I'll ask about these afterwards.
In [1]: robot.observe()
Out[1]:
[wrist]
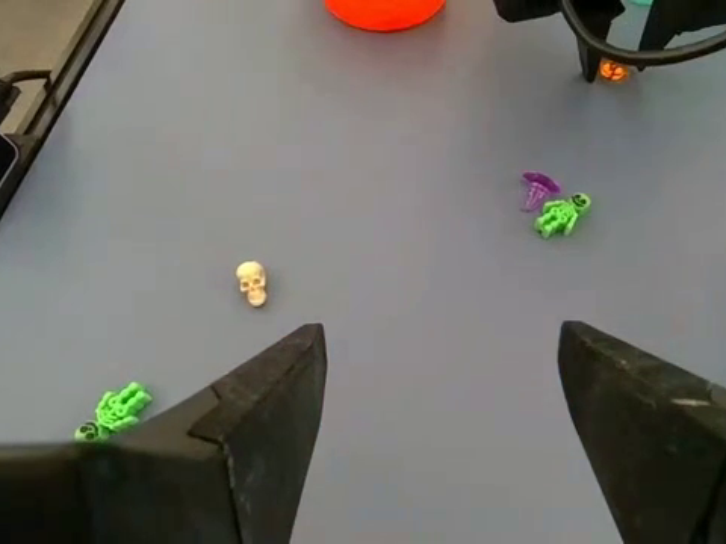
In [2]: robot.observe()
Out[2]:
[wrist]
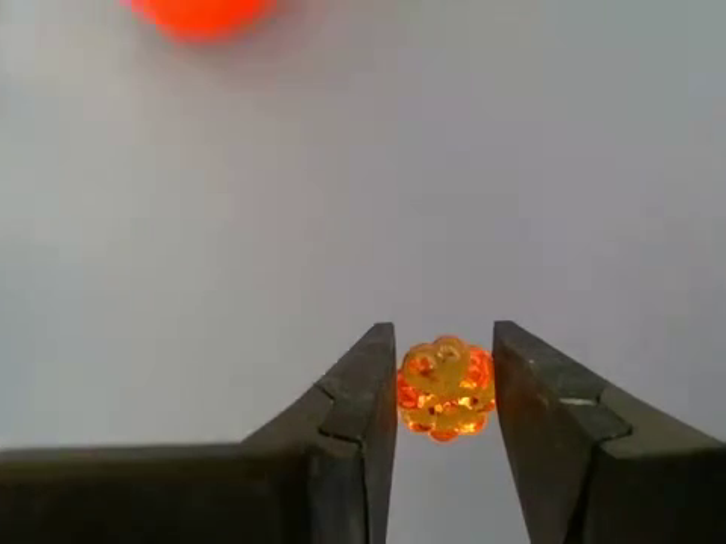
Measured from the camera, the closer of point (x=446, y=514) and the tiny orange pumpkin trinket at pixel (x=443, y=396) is the tiny orange pumpkin trinket at pixel (x=443, y=396).
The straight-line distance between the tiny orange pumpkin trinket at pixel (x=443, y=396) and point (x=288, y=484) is 6.7 centimeters.
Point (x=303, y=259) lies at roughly 20.9 centimeters from the camera.
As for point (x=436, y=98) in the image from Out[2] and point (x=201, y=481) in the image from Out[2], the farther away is point (x=436, y=98) in the image from Out[2].
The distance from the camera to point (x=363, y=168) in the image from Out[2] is 21.2 centimeters.
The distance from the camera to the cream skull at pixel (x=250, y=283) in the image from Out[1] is 26.3 centimeters.
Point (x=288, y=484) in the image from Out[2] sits 3.5 centimeters from the camera.
